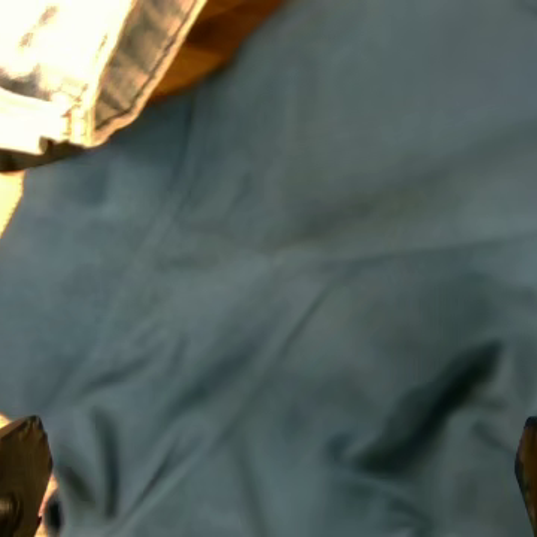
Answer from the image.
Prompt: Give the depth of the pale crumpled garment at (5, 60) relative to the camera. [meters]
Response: 0.128 m.

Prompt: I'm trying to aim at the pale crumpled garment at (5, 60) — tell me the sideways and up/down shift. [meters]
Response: Left by 0.075 m; up by 0.066 m.

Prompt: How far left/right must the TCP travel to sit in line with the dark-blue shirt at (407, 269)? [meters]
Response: Right by 0.067 m.

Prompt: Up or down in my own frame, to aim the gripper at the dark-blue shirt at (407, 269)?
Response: Down.

